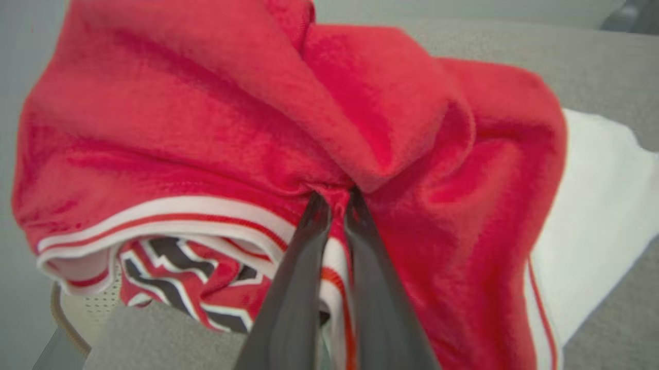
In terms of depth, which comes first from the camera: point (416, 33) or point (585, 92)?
point (585, 92)
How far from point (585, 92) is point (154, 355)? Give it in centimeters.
around 29.5 centimetres
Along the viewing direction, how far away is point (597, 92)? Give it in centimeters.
around 14.3 centimetres
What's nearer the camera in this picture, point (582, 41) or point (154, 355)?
point (154, 355)
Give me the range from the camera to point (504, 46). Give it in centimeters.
around 18.1 centimetres
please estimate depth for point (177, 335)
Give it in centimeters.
around 13.4 centimetres
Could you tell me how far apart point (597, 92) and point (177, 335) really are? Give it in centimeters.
around 28.3 centimetres
